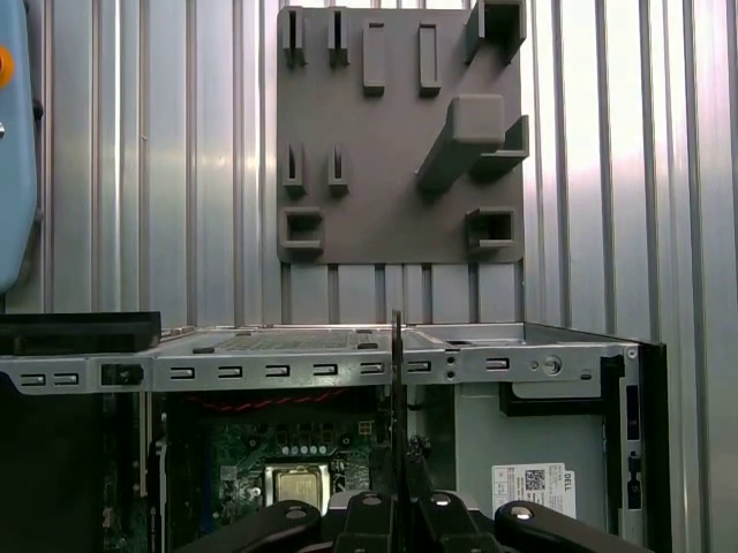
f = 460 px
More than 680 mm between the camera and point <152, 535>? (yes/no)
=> no
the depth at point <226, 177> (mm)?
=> 381 mm
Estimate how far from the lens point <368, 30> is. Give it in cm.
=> 37.3 cm
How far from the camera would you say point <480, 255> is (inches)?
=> 15.1 in
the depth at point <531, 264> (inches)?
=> 15.4 in
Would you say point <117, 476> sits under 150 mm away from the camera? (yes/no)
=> no
